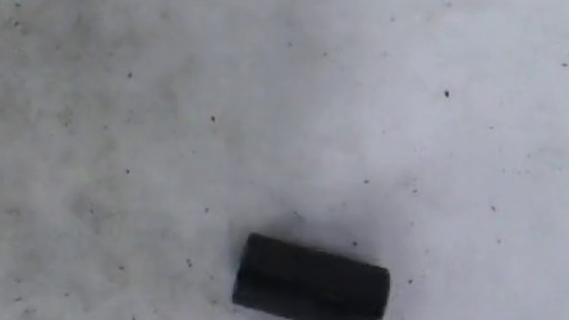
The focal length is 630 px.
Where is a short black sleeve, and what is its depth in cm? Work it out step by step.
Location: (310, 284)
Edges: (240, 266), (385, 307)
Apparent span = sqrt((385 - 240)^2 + (307 - 266)^2) = 151 px
True span: about 3.4 cm
Depth = focal length * true span / apparent span = 630 * 3.4 / 151 = 14.2 cm
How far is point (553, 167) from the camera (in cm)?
15.2
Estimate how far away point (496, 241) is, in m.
0.156
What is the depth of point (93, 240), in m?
0.165
